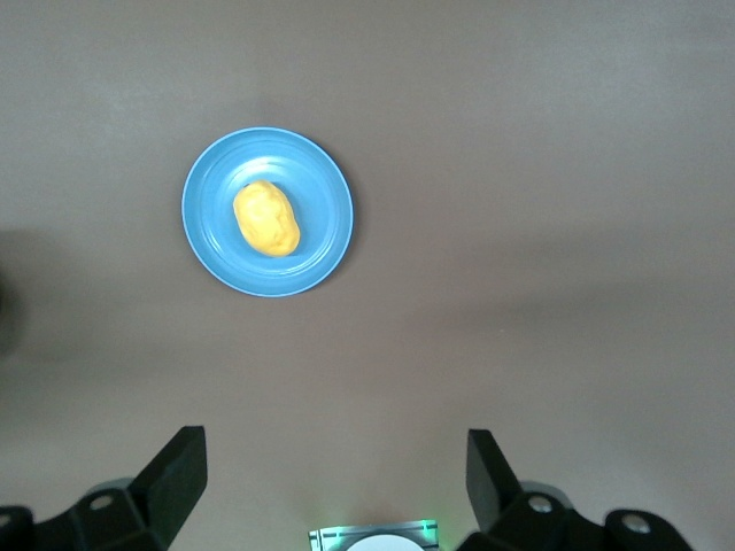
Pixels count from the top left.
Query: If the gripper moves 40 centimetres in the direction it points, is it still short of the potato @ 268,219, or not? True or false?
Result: False.
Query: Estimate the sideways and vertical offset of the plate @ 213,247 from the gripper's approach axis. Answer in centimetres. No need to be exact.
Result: 18 centimetres left; 5 centimetres up.
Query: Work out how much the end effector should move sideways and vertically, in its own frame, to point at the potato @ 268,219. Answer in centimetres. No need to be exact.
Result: 10 centimetres left; 8 centimetres up.
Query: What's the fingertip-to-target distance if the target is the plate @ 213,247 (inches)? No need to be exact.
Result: 17 inches.
